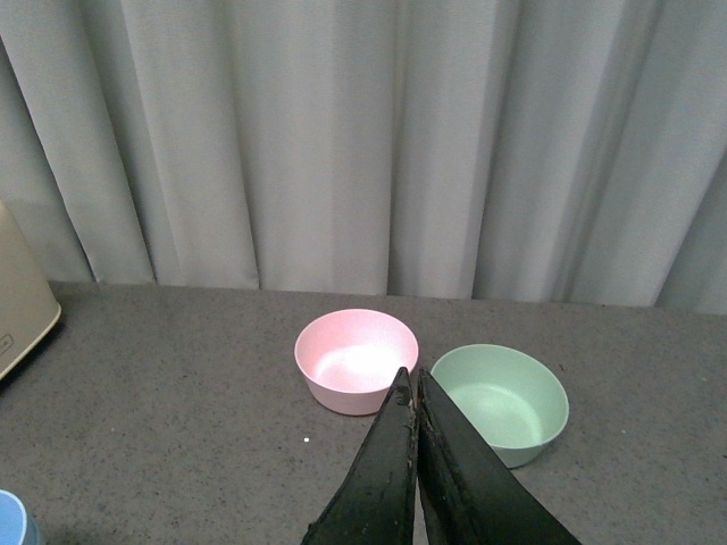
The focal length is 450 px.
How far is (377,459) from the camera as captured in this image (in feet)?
0.23

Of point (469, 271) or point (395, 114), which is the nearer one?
point (395, 114)

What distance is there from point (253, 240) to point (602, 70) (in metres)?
0.43

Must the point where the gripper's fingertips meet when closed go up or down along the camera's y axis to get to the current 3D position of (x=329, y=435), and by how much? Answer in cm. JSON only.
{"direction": "down", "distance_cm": 12.0}

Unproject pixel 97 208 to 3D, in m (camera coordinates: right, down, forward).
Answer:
(-0.321, -0.084, 0.539)

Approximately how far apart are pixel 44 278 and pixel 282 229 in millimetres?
271

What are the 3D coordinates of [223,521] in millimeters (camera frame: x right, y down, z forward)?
(-107, 185, 340)

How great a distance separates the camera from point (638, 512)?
34.7 cm

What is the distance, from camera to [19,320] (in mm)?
466

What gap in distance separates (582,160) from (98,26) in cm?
52.9

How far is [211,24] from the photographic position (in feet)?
1.42

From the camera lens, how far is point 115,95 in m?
0.49

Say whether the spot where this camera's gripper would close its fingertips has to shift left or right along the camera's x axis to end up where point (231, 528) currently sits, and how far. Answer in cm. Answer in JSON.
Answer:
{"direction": "left", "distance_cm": 10.7}

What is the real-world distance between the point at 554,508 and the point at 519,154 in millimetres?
370

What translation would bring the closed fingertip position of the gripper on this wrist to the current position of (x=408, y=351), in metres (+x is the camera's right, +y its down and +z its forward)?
(0.036, 0.051, 0.354)

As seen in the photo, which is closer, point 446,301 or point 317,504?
point 317,504

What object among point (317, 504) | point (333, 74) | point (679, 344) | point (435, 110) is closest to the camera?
point (317, 504)

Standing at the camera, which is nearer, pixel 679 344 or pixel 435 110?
pixel 435 110

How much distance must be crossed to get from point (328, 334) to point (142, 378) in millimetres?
199

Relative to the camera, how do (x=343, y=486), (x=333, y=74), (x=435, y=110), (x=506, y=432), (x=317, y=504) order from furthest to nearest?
(x=435, y=110) > (x=333, y=74) > (x=506, y=432) > (x=317, y=504) > (x=343, y=486)

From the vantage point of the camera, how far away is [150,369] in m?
0.48

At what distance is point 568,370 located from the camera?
48.1 centimetres

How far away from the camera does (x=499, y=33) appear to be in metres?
0.42

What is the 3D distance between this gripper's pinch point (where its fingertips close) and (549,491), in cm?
33.2

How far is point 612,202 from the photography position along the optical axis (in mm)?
561

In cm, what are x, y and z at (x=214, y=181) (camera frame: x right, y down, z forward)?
(-17.2, -11.1, 51.7)

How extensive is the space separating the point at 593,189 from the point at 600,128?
82 mm
